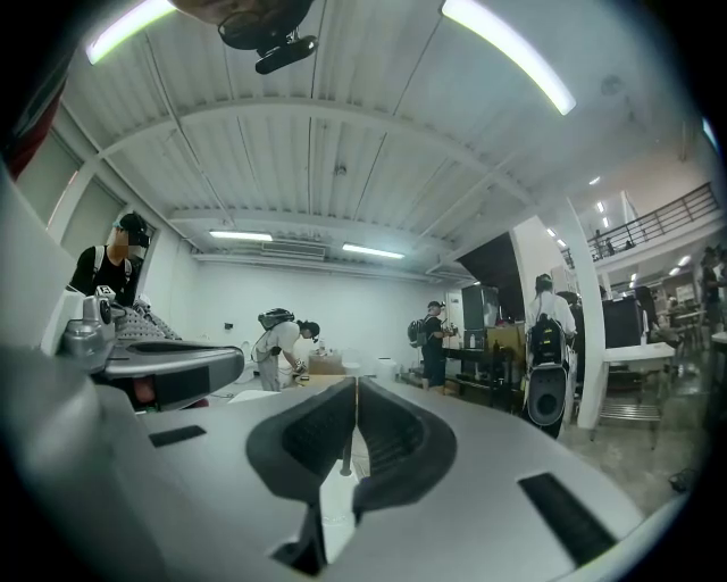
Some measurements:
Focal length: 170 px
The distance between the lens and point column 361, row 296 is 4.01 m.
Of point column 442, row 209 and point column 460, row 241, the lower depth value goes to point column 442, row 209.
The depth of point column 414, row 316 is 4.23 m.
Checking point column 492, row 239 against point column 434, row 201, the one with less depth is point column 434, row 201.
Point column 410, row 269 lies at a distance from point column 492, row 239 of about 2.06 m.
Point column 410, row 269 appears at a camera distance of 4.26 m.
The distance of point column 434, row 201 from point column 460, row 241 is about 1.17 m.
